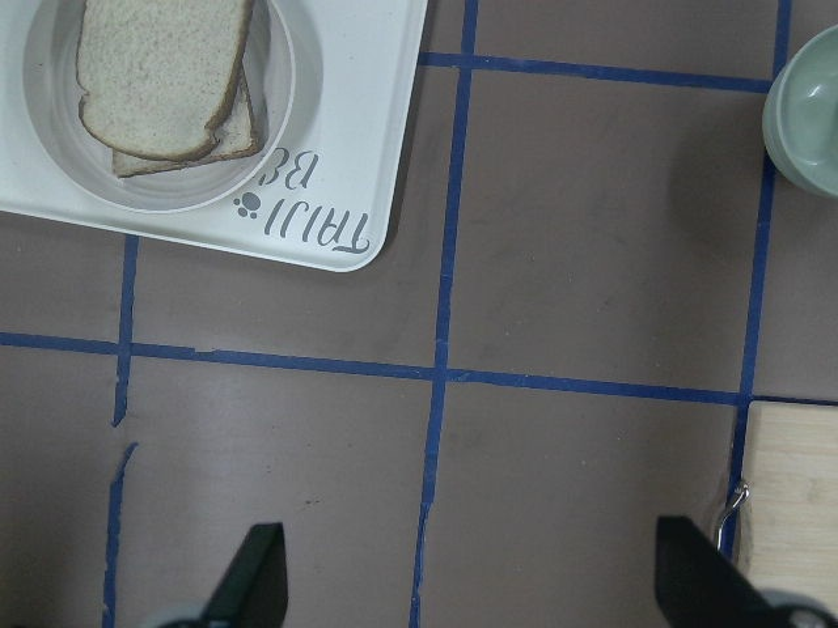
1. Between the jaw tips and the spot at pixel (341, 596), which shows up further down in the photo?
the spot at pixel (341, 596)
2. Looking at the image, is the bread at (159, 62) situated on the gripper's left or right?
left
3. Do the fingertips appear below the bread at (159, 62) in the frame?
yes
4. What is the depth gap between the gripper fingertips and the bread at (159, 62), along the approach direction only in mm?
285 millimetres
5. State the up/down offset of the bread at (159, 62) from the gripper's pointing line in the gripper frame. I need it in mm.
up 202 millimetres
